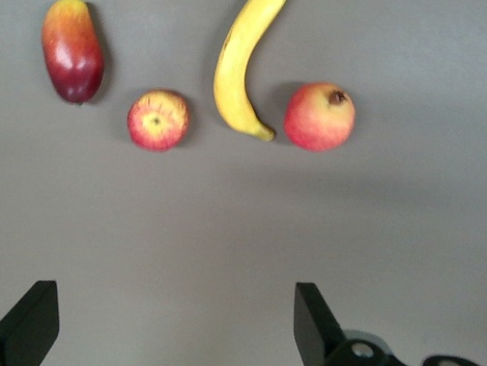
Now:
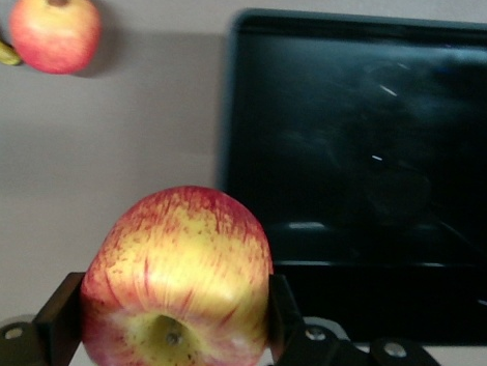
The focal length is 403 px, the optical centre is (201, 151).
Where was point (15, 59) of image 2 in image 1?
[271, 137]
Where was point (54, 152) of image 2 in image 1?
[289, 206]
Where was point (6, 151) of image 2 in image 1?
[250, 205]
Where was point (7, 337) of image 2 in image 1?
on the gripper
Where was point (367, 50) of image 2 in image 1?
out of view
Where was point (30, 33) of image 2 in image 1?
[313, 125]
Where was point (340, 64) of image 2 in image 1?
out of view
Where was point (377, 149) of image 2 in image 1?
out of view
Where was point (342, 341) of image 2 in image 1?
on the gripper
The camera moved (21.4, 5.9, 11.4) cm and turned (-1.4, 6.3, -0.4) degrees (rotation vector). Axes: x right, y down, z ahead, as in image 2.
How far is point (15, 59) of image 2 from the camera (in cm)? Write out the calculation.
Same point in image 1: (271, 137)
Lens distortion: small
Without the rotation = (271, 137) rotated by (1.4, -6.3, 0.4) degrees = (226, 128)
Shift in x = 226 − 15 = 211 px
Pixels from centre = 226 − 201 = 25 px
Depth = (focal length × move right − pixels from centre × move ahead) / shift = (403 × 21.4 − 25 × 11.4) / 211 = (8624.2 − 285) / 211 = 8339.2 / 211 = 39.5 cm
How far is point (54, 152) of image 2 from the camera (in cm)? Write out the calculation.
Same point in image 1: (289, 206)
Lens distortion: small
Without the rotation = (289, 206) rotated by (1.4, -6.3, 0.4) degrees = (243, 196)
Shift in x = 243 − 54 = 189 px
Pixels from centre = 243 − 201 = 42 px
Depth = (focal length × move right − pixels from centre × move ahead) / shift = (403 × 21.4 − 42 × 11.4) / 189 = (8624.2 − 478.8) / 189 = 8145.4 / 189 = 43.1 cm
